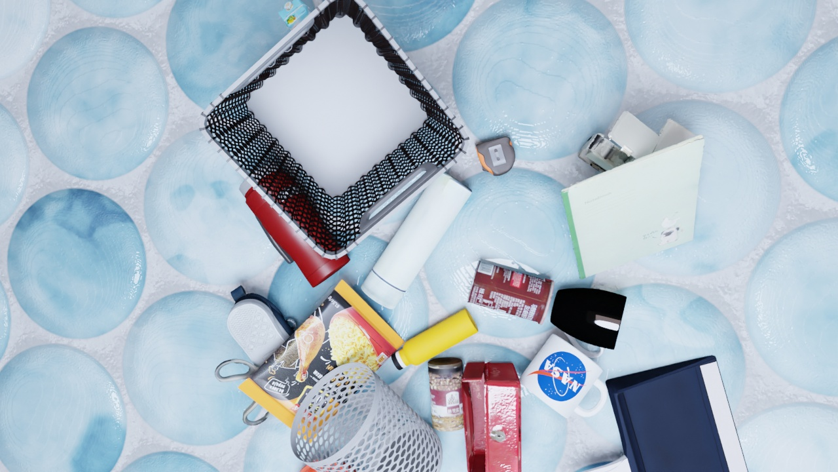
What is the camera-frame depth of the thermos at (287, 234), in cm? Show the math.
Opposite edges: (240, 187), (345, 264)
Actual span across the view ≈ 21.3 cm
Apparent span = √((345 − 240)² + (264 − 187)²) = 130 px
Focal length ≈ 600 px
Distance from the camera = focal length × actual span / apparent span = 600 × 21.3 / 130 = 98.3 cm
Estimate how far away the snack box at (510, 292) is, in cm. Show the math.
Opposite edges: (473, 278), (549, 301)
Actual span across the view ≈ 12.3 cm
Apparent span = √((549 − 473)² + (301 − 278)²) = 79 px
Distance from the camera = focal length × actual span / apparent span = 600 × 12.3 / 79 = 93.4 cm
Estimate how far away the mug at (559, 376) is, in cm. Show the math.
Opposite edges: (534, 356), (602, 407)
Actual span across the view ≈ 12.9 cm
Apparent span = √((602 − 534)² + (407 − 356)²) = 85 px
Distance from the camera = focal length × actual span / apparent span = 600 × 12.9 / 85 = 91.1 cm
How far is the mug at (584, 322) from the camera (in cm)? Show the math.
Opposite edges: (552, 306), (621, 322)
Actual span across the view ≈ 10.9 cm
Apparent span = √((621 − 552)² + (322 − 306)²) = 71 px
Distance from the camera = focal length × actual span / apparent span = 600 × 10.9 / 71 = 92.1 cm
